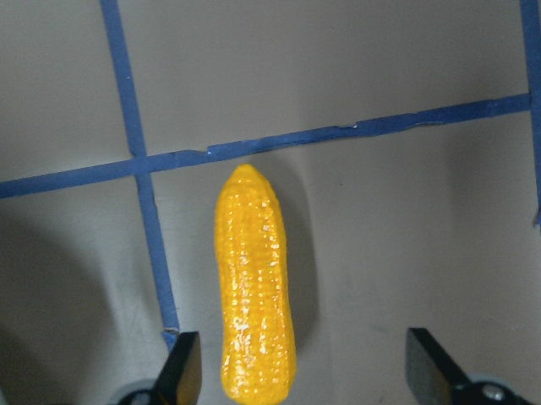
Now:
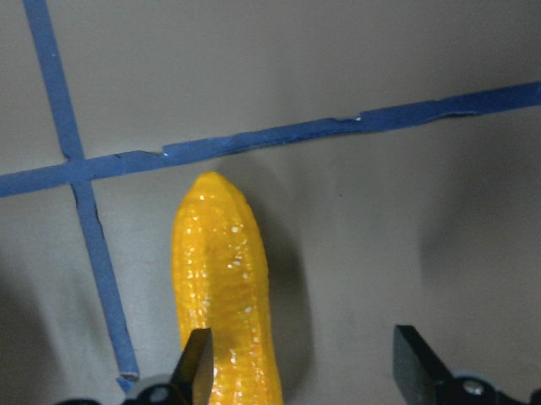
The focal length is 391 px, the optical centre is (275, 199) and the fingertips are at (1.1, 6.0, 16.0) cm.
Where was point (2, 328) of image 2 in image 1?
[70, 292]
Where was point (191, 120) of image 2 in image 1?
[230, 127]
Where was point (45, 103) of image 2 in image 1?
[119, 113]
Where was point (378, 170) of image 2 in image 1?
[369, 166]
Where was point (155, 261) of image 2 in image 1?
[197, 236]
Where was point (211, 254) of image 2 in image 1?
[247, 222]
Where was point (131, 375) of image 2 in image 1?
[172, 330]
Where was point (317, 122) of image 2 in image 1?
[324, 129]
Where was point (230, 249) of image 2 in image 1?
[260, 219]
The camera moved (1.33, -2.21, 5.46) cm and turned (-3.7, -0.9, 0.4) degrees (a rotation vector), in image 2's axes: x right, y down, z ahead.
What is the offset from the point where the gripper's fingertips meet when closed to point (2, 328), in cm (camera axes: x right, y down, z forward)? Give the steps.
Match in image 1: (70, 292)
Lens distortion: small
With the camera's turn undone = (70, 292) rotated by (3.7, 0.9, -0.4) degrees = (81, 266)
Disparity in x = 81 − 2 = 79 px
Pixels from centre = 81 − 275 = -194 px
Depth = (focal length × move right − pixels from centre × move ahead) ÷ disparity = (391 × 1.33 − (-194) × 5.46) ÷ 79 = (520.03 − (-1059.24)) ÷ 79 = 1579.27 ÷ 79 = 20.0 cm
Right of the camera ≈ -14.1 cm
Down from the camera ≈ 6.7 cm
Offset = (right, down, depth) − fingertips = (-14.1, 6.7, 20.0) − (1.1, 6.0, 16.0) = (-15.2, 0.7, 4.0) cm
Is that point where the fingertips would close? no
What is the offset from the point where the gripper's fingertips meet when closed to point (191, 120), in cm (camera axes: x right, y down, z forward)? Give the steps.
Match in image 1: (230, 127)
Lens distortion: small
With the camera's turn undone = (230, 127) rotated by (3.7, 0.9, -0.4) degrees = (235, 101)
Disparity in x = 235 − 191 = 44 px
Pixels from centre = 235 − 275 = -40 px
Depth = (focal length × move right − pixels from centre × move ahead) ÷ disparity = (391 × 1.33 − (-40) × 5.46) ÷ 44 = (520.03 − (-218.4)) ÷ 44 = 738.43 ÷ 44 = 16.8 cm
Right of the camera = (x − centre x) × depth ÷ focal length = (191 − 275) × 16.8 ÷ 391 = -3.6 cm
Down from the camera = (y − centre y) × depth ÷ focal length = (120 − 199) × 16.8 ÷ 391 = -3.4 cm
Offset = (right, down, depth) − fingertips = (-3.6, -3.4, 16.8) − (1.1, 6.0, 16.0) = (-4.7, -9.4, 0.8) cm
Is that point where the fingertips would close? no
